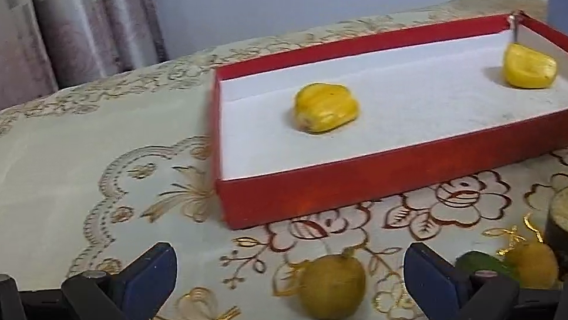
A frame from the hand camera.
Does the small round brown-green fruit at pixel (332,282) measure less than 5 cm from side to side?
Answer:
Yep
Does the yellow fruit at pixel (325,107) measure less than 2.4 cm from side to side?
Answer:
Nope
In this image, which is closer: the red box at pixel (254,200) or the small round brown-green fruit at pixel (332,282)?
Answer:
small round brown-green fruit
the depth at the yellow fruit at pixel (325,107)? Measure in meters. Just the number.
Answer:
0.31
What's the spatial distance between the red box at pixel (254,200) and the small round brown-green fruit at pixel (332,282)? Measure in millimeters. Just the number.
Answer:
75
